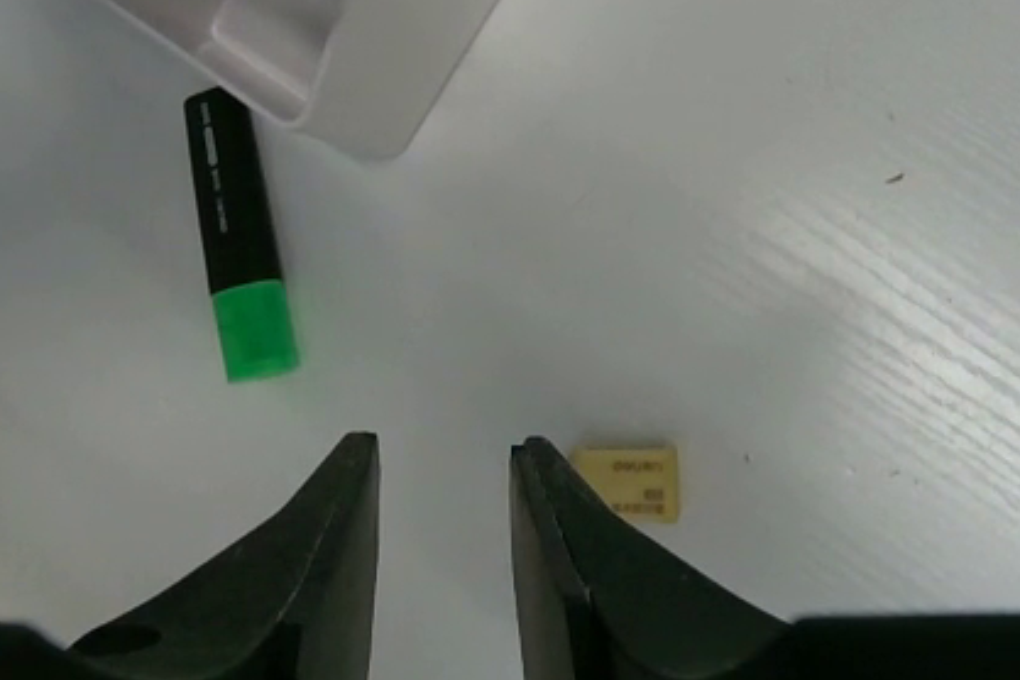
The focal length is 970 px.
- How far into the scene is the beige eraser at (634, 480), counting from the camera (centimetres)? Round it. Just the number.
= 29
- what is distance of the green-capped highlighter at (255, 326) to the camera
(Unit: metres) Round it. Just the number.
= 0.33
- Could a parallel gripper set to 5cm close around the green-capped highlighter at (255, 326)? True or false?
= True.
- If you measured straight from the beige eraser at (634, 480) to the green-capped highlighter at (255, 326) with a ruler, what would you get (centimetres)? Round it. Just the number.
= 14
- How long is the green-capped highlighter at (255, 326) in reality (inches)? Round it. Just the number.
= 4
